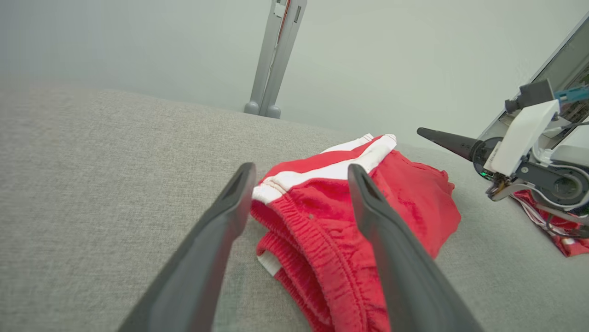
A string stretched from the spot at pixel (212, 215) to the spot at pixel (246, 76) would measure 57 centimetres.
Depth-wise, of the spot at pixel (95, 260) and the spot at pixel (418, 210), the nearer is the spot at pixel (95, 260).
The direct distance between the spot at pixel (105, 14) and the spot at pixel (95, 260) works out to 54 centimetres.
The spot at pixel (212, 215) has a depth from the camera of 7 centimetres.
